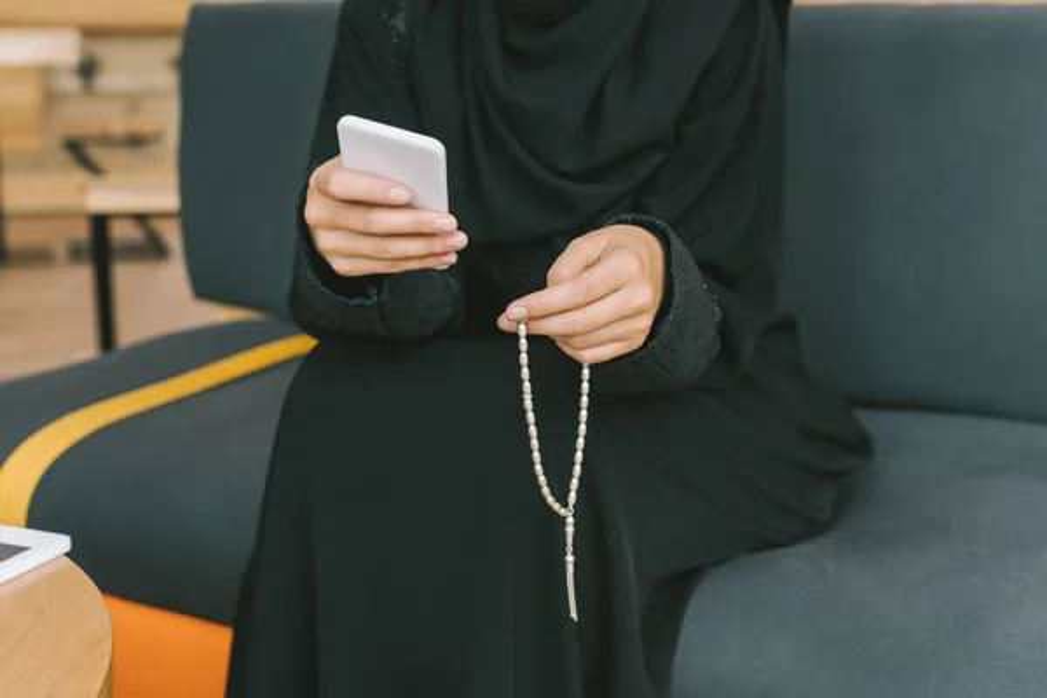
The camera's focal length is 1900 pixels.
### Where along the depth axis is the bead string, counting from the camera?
Around 1.4 m.

